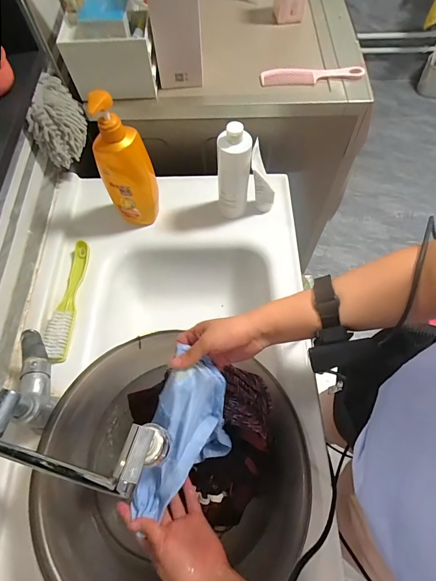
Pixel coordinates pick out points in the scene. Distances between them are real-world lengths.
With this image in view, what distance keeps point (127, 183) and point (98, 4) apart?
32.8 centimetres

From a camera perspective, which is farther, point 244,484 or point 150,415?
point 150,415

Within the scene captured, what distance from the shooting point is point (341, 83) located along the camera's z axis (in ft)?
2.305

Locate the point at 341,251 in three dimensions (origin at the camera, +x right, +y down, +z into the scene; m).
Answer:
(0.607, -0.192, 1.615)

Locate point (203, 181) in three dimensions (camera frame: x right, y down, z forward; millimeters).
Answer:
(-32, -242, 731)

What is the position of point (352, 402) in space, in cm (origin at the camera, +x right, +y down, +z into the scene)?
(17.8, 14.8, 43.4)

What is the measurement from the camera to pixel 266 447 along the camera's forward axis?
1.715 feet

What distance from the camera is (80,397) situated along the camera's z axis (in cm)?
48.8

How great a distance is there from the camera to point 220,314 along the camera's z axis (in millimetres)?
752

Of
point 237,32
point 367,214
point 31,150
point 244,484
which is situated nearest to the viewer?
point 244,484

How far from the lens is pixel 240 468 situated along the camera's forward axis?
51.4cm

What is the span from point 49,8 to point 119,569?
3.368ft

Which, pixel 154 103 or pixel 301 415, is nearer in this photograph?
pixel 301 415

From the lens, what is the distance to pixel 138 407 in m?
0.571

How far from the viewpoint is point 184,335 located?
45.6 cm

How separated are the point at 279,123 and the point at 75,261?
519 mm

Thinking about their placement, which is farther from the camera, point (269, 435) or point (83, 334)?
point (83, 334)

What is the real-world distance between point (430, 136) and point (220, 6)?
154.9 centimetres

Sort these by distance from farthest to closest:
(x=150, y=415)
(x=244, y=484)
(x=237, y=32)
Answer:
(x=237, y=32), (x=150, y=415), (x=244, y=484)

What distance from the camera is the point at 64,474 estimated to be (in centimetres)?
34.9

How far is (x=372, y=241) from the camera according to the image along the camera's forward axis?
5.327ft

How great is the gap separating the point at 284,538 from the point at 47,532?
0.318 metres

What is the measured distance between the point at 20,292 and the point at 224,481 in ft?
1.534
